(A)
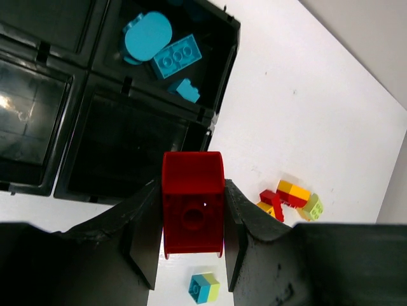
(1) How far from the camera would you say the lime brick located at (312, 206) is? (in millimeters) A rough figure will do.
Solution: 511 mm
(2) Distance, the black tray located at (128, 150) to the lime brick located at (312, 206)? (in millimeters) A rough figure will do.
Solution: 387 mm
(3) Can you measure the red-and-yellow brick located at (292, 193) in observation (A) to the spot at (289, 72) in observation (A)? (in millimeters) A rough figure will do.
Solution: 227 mm
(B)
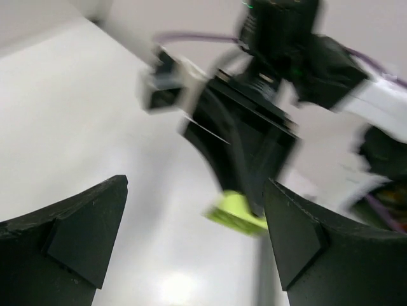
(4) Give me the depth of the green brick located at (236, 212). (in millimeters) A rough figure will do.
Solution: 200 mm
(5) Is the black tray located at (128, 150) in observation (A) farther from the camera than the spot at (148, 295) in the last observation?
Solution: No
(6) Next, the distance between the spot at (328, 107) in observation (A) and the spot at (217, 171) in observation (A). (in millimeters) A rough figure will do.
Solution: 489 mm
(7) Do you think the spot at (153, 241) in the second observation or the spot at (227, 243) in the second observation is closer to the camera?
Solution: The spot at (153, 241) in the second observation
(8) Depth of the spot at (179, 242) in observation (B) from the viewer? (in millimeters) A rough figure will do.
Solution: 488 mm
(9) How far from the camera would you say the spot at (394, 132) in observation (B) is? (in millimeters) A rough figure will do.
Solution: 359 mm
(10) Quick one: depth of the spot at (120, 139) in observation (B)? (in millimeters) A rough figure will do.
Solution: 536 mm
